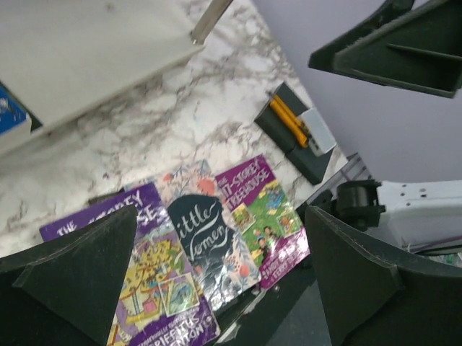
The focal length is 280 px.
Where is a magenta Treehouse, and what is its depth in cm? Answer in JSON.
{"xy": [267, 216], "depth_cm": 48.8}
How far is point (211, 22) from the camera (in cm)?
45.3
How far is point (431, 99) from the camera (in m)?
0.64
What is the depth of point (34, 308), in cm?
7.2
